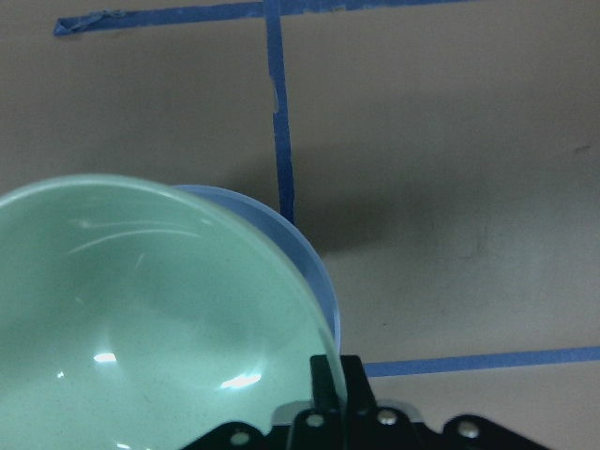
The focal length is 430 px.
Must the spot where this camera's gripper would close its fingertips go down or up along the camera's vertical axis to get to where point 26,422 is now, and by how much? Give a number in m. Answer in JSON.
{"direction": "down", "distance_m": 0.022}

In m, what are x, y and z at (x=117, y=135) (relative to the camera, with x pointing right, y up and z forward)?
(-0.119, 0.059, 0.280)

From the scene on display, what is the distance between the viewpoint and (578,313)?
0.292 meters

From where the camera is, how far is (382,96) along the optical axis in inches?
10.97

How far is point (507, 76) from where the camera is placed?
0.278 meters

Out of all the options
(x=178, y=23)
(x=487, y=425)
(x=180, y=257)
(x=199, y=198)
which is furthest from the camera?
(x=178, y=23)

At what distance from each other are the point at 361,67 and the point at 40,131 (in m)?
0.210

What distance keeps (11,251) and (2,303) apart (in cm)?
2.4

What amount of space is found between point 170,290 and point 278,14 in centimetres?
18.7

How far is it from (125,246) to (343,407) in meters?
0.111

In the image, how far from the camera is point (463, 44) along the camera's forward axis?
27.6 cm

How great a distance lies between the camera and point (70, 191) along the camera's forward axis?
5.86 inches

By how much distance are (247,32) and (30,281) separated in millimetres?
192

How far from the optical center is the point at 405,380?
0.971ft

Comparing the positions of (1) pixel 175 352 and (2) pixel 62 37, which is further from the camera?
(2) pixel 62 37

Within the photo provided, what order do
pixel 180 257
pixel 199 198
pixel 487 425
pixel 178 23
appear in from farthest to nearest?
pixel 178 23
pixel 199 198
pixel 180 257
pixel 487 425

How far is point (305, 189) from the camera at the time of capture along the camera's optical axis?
284 millimetres

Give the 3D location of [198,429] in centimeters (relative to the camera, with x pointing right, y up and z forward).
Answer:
(-4.6, -9.0, 19.3)

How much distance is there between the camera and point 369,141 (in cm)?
28.1

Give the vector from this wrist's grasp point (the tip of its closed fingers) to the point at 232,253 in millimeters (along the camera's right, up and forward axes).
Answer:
(-41, 46, 19)

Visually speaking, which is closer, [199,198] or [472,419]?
[472,419]

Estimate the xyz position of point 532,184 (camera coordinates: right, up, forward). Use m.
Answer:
(0.151, 0.028, 0.284)

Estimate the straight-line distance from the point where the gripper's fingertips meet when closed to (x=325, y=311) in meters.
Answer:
0.075

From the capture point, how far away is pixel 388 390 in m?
0.297

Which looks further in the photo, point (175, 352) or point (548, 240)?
point (548, 240)

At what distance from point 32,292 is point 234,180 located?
0.456ft

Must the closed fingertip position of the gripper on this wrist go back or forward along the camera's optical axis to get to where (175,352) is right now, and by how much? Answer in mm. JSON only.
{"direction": "forward", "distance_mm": 34}
